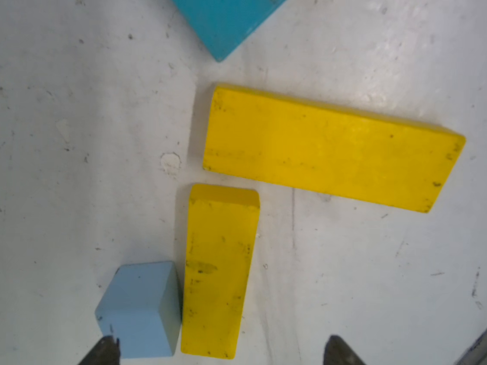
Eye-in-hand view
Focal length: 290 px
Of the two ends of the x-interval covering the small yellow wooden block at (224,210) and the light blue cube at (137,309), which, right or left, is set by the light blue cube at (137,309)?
left
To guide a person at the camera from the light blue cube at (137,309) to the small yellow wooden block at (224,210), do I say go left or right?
right
